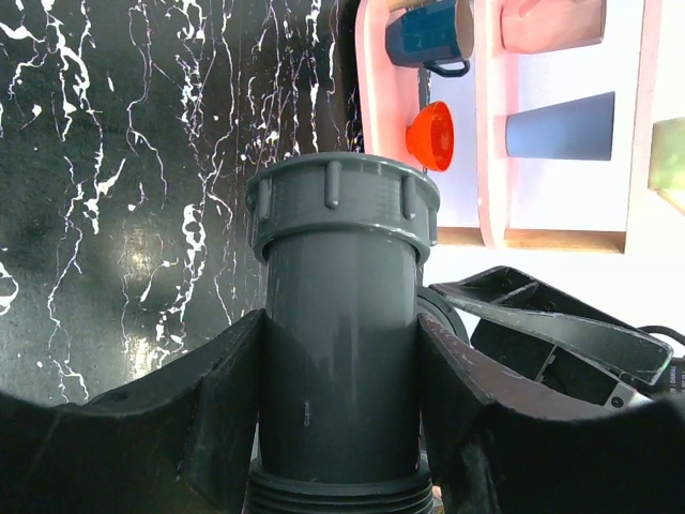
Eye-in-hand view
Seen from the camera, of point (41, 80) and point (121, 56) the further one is point (121, 56).
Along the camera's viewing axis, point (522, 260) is 83 centimetres out.
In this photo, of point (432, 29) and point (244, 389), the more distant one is point (432, 29).
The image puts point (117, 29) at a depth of 32 centimetres.
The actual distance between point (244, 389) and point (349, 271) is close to 4 centimetres.
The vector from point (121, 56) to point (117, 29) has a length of 2 centimetres.
